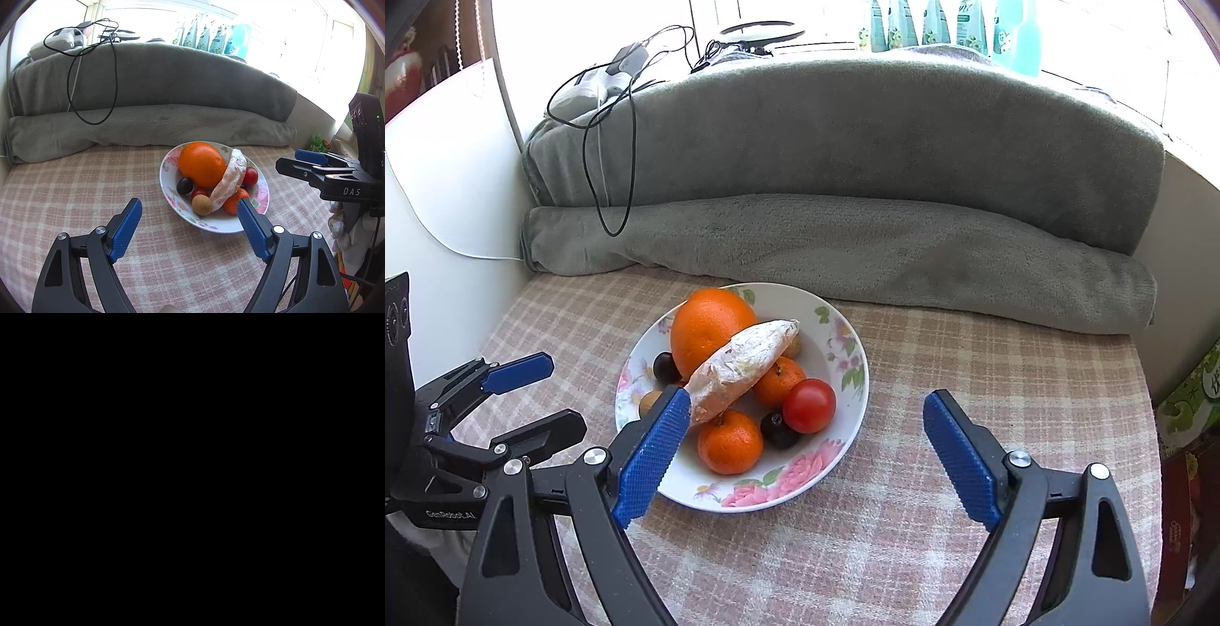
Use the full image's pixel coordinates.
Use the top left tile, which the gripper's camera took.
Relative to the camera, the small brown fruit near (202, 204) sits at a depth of 18.1 centimetres.
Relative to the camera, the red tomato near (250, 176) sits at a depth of 22.7 centimetres.
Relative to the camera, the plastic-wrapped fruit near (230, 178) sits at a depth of 18.9 centimetres.
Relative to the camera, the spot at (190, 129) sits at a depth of 30.7 centimetres.
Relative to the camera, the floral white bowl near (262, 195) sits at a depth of 21.8 centimetres.
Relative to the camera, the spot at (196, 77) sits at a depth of 27.2 centimetres.
